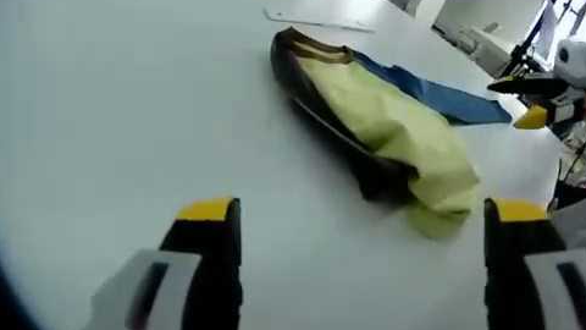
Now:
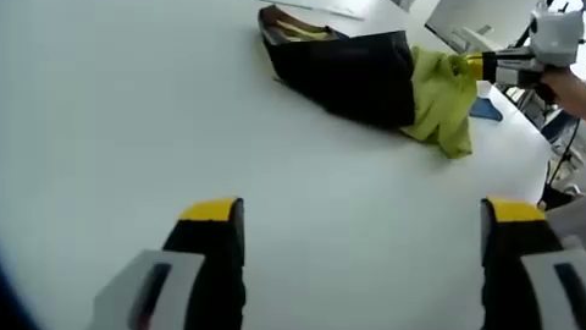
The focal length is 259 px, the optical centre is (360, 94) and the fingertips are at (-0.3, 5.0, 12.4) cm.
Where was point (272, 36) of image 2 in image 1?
[288, 58]
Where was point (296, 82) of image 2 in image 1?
[313, 105]
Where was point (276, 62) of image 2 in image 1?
[291, 86]
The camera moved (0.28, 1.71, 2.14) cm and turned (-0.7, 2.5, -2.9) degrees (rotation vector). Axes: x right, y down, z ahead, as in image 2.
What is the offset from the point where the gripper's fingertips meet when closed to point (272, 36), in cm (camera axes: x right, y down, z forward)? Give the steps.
In image 1: (288, 58)
Lens distortion: too large to triangulate
Estimated depth ≈ 30.9 cm
Right of the camera ≈ -11.1 cm
Down from the camera ≈ -7.4 cm
Offset = (right, down, depth) - fingertips = (-11.1, -7.4, 30.9) - (-0.3, 5.0, 12.4) = (-10.8, -12.4, 18.5) cm
Is that point where the fingertips would close? no
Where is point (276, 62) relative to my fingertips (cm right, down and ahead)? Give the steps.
In image 1: (291, 86)
Lens distortion: small
Corrected for the turn = (291, 86) rotated by (0.7, -2.5, 2.9) degrees = (279, 79)
Shift in y = 79 - 62 = 17 px
Pixels from centre = 79 - 94 = -15 px
Depth = (focal length × move down - pixels from centre × move ahead) / shift = (259 × 1.71 - (-15) × 2.14) / 17 = (442.89 - (-32.1)) / 17 = 474.99 / 17 = 27.9 cm
Right of the camera ≈ -9.5 cm
Down from the camera ≈ -3.5 cm
Offset = (right, down, depth) - fingertips = (-9.5, -3.5, 27.9) - (-0.3, 5.0, 12.4) = (-9.2, -8.5, 15.5) cm
Is that point where the fingertips would close? no
